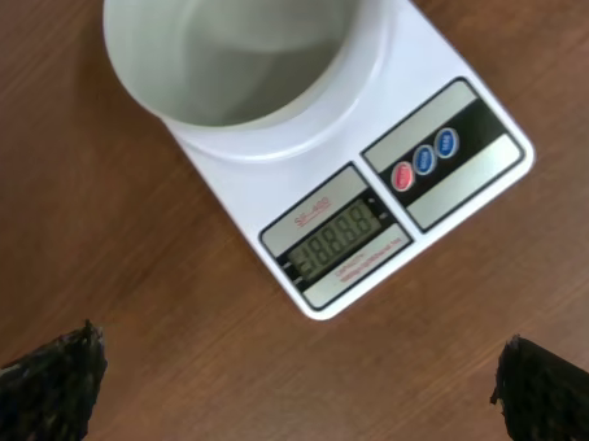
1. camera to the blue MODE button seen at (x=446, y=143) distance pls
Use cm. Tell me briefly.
Close to 22.2 centimetres.
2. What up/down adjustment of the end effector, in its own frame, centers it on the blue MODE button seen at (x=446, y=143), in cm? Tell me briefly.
You need 0.5 centimetres up.
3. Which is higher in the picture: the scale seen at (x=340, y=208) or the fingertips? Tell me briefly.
In the picture, the scale seen at (x=340, y=208) appears higher than the fingertips.
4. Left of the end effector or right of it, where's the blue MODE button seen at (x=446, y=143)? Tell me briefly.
right
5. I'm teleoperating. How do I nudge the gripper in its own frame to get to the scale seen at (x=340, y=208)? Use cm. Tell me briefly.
It's 1.8 centimetres right, 2.9 centimetres down and 13.7 centimetres forward.
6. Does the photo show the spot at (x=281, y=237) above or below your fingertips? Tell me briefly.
The spot at (x=281, y=237) appears above the fingertips in the photo.
